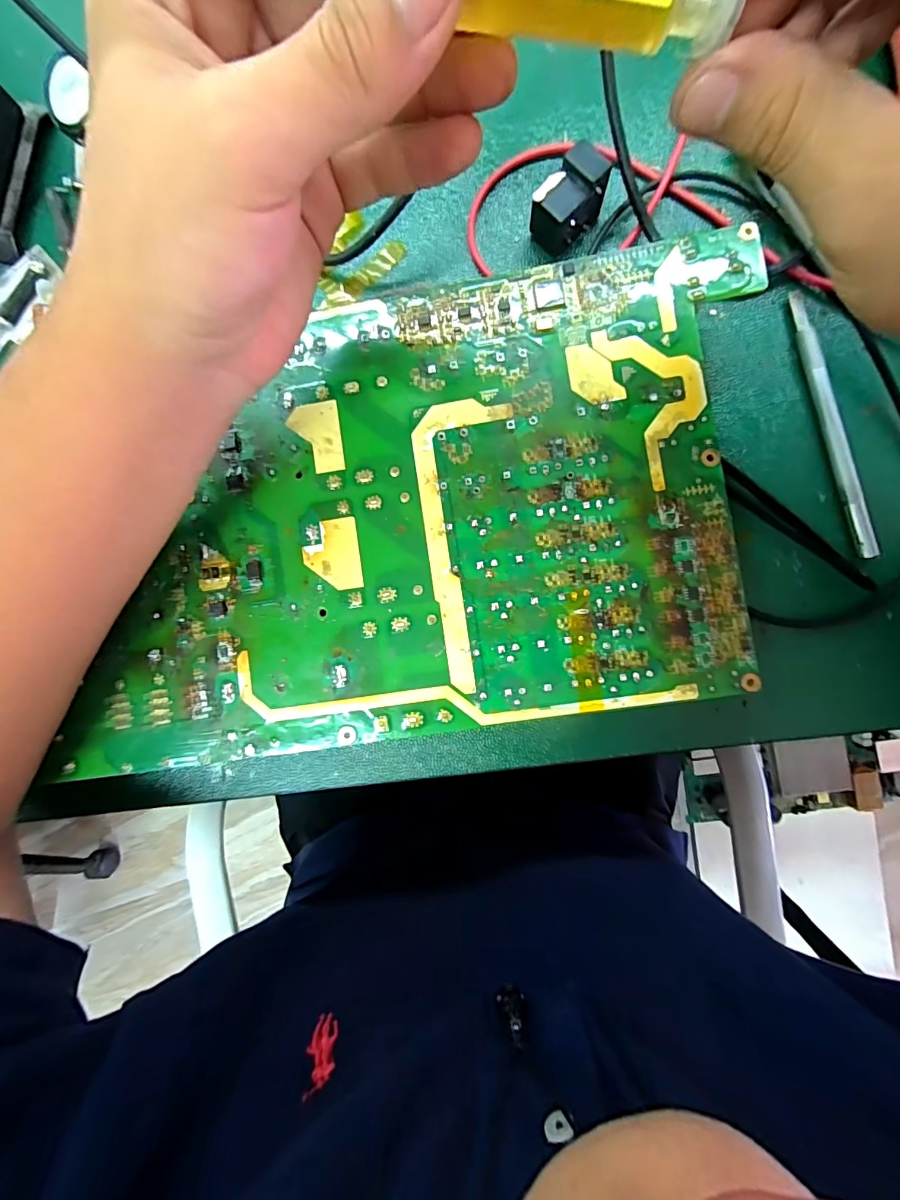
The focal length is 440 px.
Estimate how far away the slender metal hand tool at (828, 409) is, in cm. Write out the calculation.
Opposite edges: (792, 292), (870, 560)
Actual size across the line of sight ≈ 13.5 cm
Size in the image = √((870 − 792)² + (560 − 292)²) = 279 px
Distance = focal length × actual size ÷ size in the image = 440 × 13.5 ÷ 279 = 21.3 cm
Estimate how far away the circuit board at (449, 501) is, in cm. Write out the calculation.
Opposite edges: (41, 768), (760, 671)
Actual size across the line of sight ≈ 34.6 cm
Size in the image = √((760 − 41)² + (768 − 671)²) = 726 px
Distance = focal length × actual size ÷ size in the image = 440 × 34.6 ÷ 726 = 21.0 cm
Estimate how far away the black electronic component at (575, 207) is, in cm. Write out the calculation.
Opposite edges: (605, 156), (535, 244)
Actual size across the line of sight ≈ 5.5 cm
Size in the image = √((605 − 535)² + (244 − 156)²) = 112 px
Distance = focal length × actual size ÷ size in the image = 440 × 5.5 ÷ 112 = 21.6 cm
